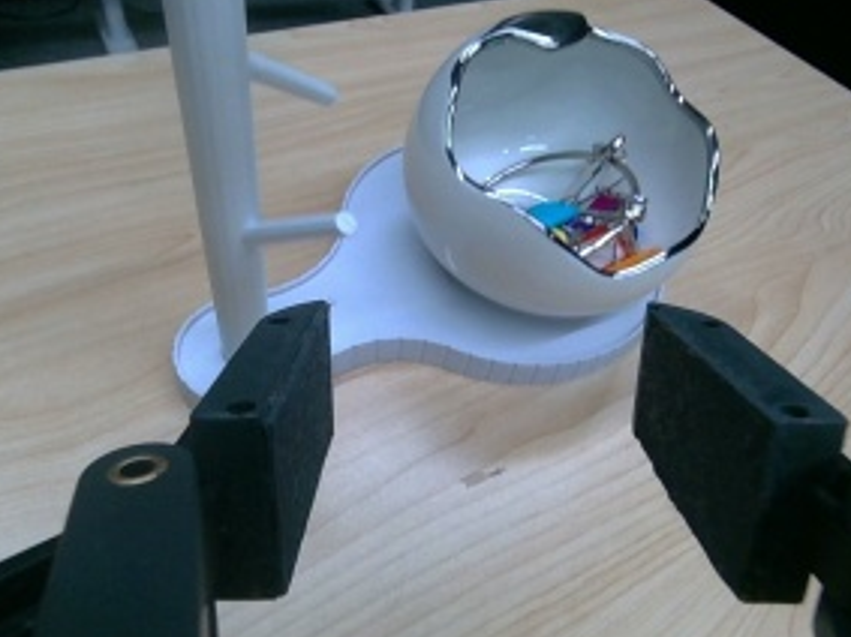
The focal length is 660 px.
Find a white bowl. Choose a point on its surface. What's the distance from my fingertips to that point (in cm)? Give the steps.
Where the fingertips would meet: at (480, 359), depth ~ 11.4 cm
White bowl: at (548, 85), depth ~ 31.5 cm
Ahead = object depth - fingertip depth = 31.5 - 11.4 = 20.1 cm
Right of the fingertips ~ 5.1 cm
Down from the fingertips ~ -11.9 cm
Distance = sqrt(ahead**2 + right**2 + down**2) = sqrt(20.1**2 + 5.1**2 + (-11.9)**2) = 23.9 cm
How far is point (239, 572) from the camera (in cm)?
7.7
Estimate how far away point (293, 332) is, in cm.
9.3
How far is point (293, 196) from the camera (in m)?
0.354
